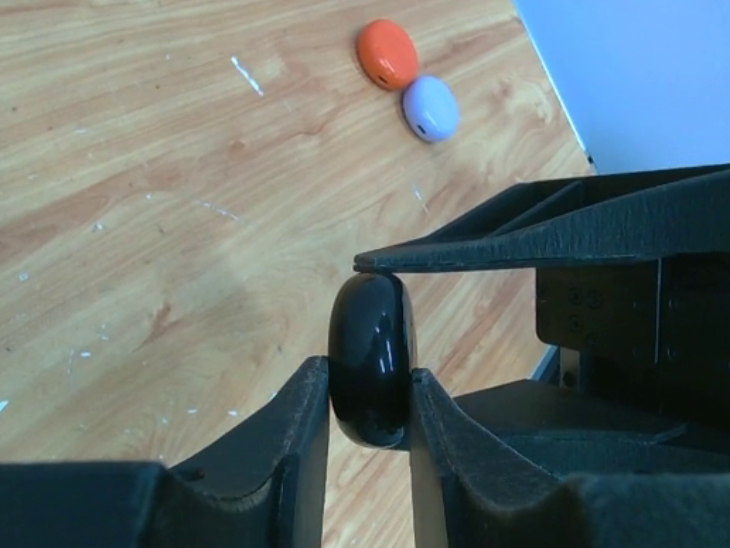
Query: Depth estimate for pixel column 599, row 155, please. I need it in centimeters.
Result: From where the picture was taken, pixel column 599, row 155 is about 70.5 cm away.
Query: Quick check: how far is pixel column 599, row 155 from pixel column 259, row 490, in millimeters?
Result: Measured point to point, pixel column 599, row 155 and pixel column 259, row 490 are 733 mm apart.
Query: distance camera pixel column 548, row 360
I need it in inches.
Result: The range from the camera to pixel column 548, row 360 is 18.7 in.
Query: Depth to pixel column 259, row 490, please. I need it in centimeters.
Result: The depth of pixel column 259, row 490 is 6.3 cm.
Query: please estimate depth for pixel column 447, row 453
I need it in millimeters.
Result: The range from the camera to pixel column 447, row 453 is 84 mm.
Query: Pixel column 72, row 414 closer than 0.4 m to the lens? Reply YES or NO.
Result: YES
